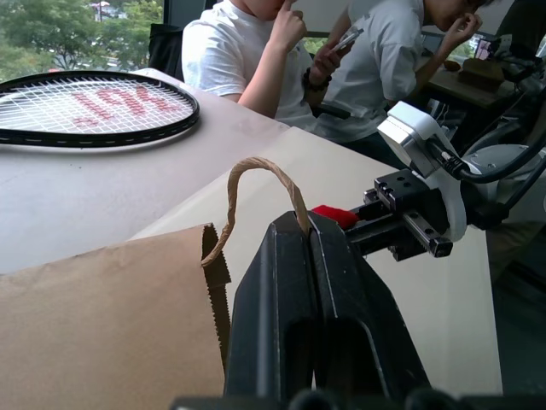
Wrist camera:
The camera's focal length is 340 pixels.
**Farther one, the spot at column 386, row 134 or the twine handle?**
the spot at column 386, row 134

